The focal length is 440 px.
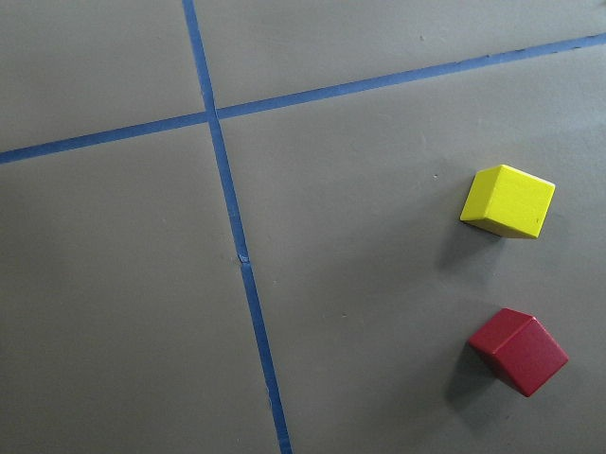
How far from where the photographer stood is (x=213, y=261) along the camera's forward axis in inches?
15.49

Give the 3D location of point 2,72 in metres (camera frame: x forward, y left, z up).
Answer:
(0.385, 0.265, 0.138)

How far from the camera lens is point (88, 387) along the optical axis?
38.3 cm

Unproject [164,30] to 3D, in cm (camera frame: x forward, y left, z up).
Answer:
(39.6, 12.5, 17.9)

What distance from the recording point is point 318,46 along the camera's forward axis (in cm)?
40.5

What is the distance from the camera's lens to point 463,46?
41.5 centimetres

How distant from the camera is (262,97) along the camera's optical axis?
0.40 meters

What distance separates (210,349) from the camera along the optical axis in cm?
39.1

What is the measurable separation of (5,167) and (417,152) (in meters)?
0.37

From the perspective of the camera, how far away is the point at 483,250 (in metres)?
0.41

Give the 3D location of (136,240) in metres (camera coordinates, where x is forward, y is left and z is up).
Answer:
(0.389, 0.147, -0.011)

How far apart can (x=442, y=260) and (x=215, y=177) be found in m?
0.22

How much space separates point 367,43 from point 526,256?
0.820 ft

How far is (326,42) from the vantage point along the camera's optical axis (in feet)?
1.33

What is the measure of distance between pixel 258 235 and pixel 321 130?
4.43 inches

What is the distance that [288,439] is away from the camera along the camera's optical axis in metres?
0.39

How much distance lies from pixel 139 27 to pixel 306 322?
305mm

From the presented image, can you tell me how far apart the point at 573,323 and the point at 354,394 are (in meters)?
0.22

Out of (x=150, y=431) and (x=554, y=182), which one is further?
(x=554, y=182)

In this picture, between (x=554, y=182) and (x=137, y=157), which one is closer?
(x=137, y=157)

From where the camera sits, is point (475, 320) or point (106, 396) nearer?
point (106, 396)
